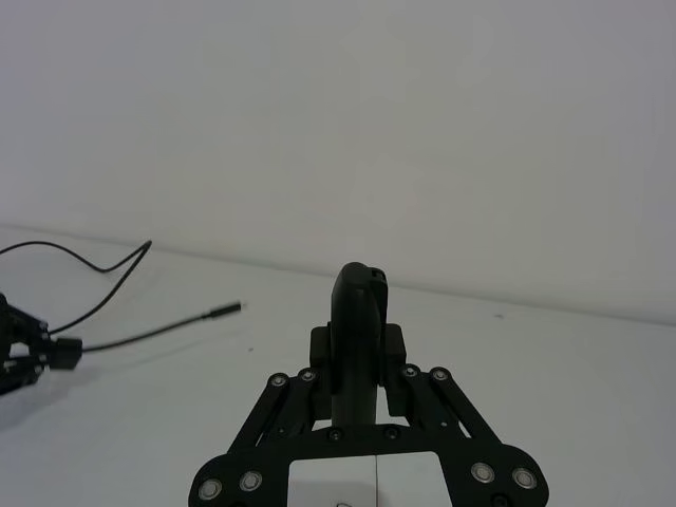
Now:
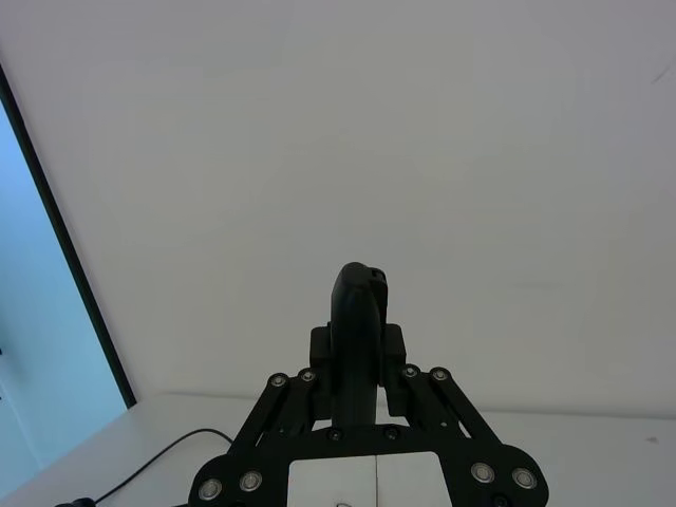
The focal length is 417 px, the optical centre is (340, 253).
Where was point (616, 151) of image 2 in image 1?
[553, 35]
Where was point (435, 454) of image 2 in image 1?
on the gripper
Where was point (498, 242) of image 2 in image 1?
[417, 108]
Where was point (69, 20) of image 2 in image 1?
out of view
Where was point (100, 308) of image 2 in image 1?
out of view
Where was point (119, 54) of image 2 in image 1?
out of view
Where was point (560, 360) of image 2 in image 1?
[442, 243]
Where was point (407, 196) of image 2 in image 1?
[337, 33]
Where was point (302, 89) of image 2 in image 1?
out of view
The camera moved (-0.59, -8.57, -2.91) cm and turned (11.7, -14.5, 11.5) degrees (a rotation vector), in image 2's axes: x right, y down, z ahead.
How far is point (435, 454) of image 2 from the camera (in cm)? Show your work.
In image 1: it moves with the camera, so can't triangulate
Depth by eye: about 10.8 cm
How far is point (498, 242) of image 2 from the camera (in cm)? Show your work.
In image 1: (417, 108)
Lens distortion: small
Corrected for the turn = (417, 108) rotated by (-11.7, 14.5, -11.5) degrees = (502, 168)
Disparity in y = 168 - 242 = -74 px
Pixels from centre = 168 - 253 = -85 px
Depth = (focal length * move down - pixels from centre * move ahead) / disparity = (417 * (-8.57) - (-85) * (-2.91)) / (-74) = (-3573.69 - 247.35) / (-74) = -3821.04 / (-74) = 51.6 cm
